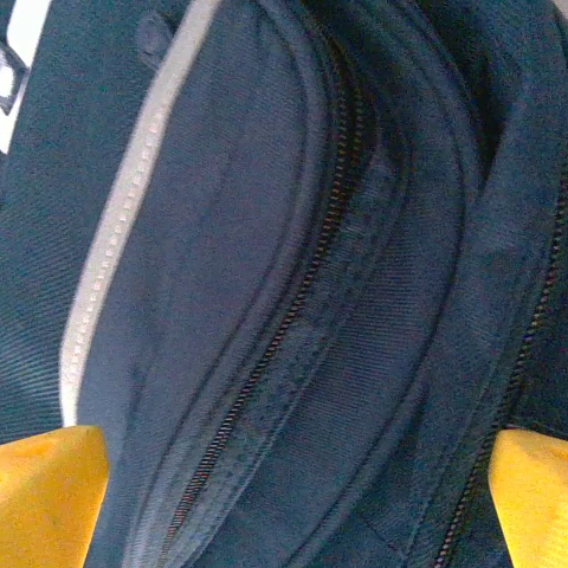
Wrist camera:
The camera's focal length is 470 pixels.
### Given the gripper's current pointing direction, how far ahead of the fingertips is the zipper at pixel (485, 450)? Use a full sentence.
Depth-wise, along the approach, the zipper at pixel (485, 450) lies in front of the fingers by 0.006 meters.

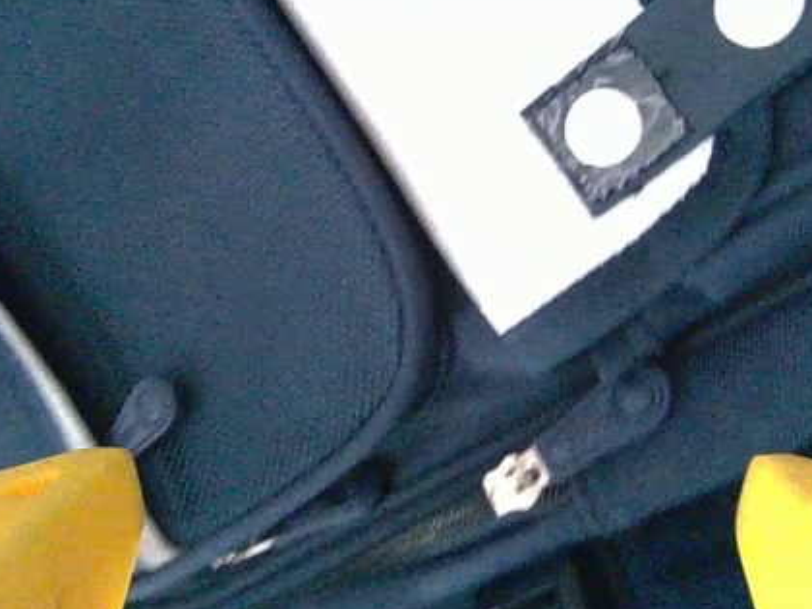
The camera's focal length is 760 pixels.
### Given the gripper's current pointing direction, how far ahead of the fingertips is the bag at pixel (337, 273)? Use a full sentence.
Depth-wise, along the approach, the bag at pixel (337, 273) lies in front of the fingers by 0.067 meters.

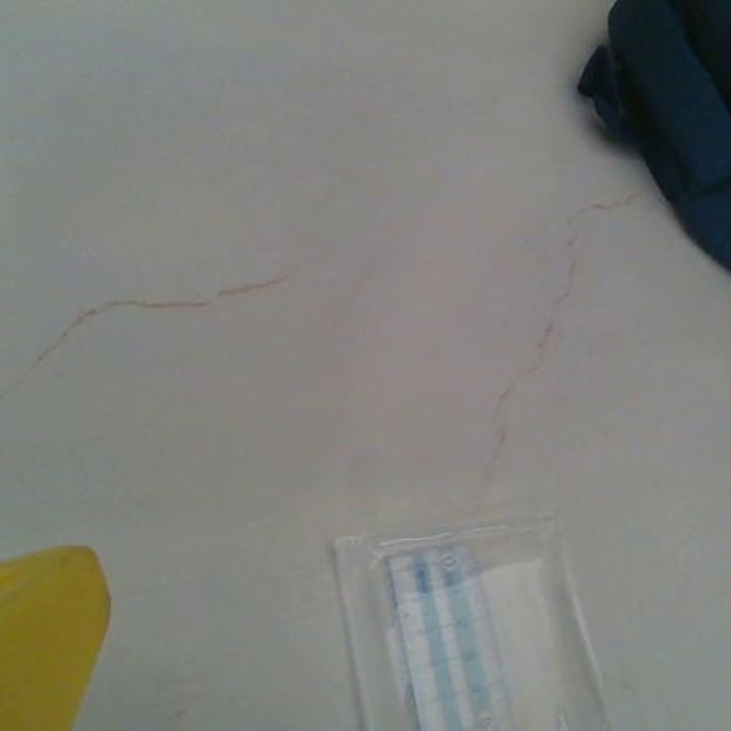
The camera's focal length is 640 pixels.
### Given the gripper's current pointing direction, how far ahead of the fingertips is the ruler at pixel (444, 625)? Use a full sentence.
Depth-wise, along the approach, the ruler at pixel (444, 625) lies in front of the fingers by 0.080 meters.

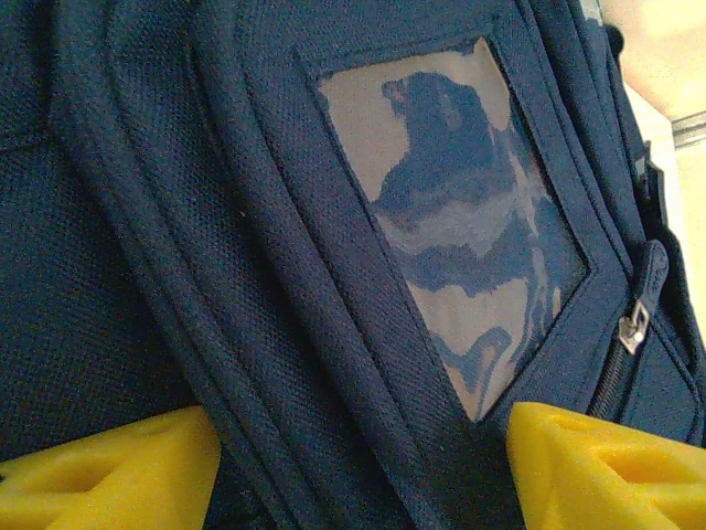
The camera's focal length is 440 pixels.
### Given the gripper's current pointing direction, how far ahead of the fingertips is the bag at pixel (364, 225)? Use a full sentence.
Depth-wise, along the approach, the bag at pixel (364, 225) lies in front of the fingers by 0.020 meters.

